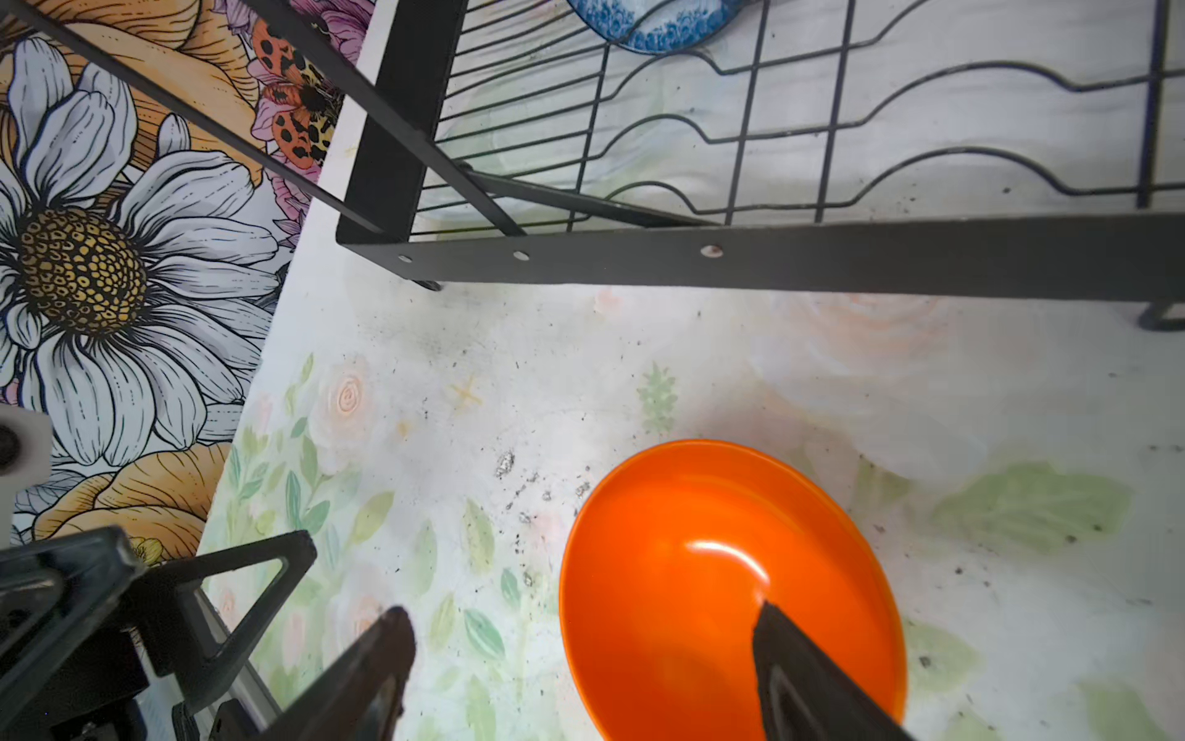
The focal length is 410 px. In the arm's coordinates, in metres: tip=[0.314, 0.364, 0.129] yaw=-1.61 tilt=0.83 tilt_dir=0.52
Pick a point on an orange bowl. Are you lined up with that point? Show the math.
Orange bowl: pixel (724, 578)
Spot straight below the gripper: (705, 556)
Offset right in the picture ≈ 0.007 m
Offset up in the picture ≈ -0.008 m
Picture right, in the arm's axes = (cos(yaw), sin(yaw)) = (cos(-1.61), sin(-1.61)) = (-0.039, -0.999)
Picture up, in the arm's axes = (-sin(yaw), cos(yaw)) = (0.999, -0.039)
Move = offset right * picture right + offset up * picture up = 0.007 * (-0.039, -0.999) + (-0.008) * (0.999, -0.039) = (-0.008, -0.007) m
Goal = tip + move = (0.314, 0.364) + (-0.008, -0.007) = (0.306, 0.357) m
Distance to move = sqrt((-0.008)^2 + (-0.007)^2) = 0.011 m
Lined up (within 0.02 m)? 0.011 < 0.02, so yes
